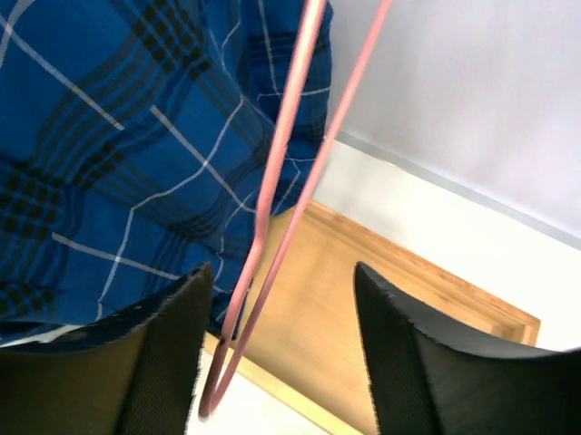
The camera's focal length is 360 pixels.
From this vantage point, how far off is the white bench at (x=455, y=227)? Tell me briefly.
Approximately 0.546 m.
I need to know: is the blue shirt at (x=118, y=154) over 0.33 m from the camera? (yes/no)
no
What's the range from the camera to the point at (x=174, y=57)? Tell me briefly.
Roughly 0.209 m from the viewpoint.
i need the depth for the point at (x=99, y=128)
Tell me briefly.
Approximately 0.196 m.
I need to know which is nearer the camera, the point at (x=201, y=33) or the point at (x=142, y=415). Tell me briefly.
The point at (x=142, y=415), by the look of it.
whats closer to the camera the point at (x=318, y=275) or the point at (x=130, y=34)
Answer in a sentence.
The point at (x=130, y=34) is in front.
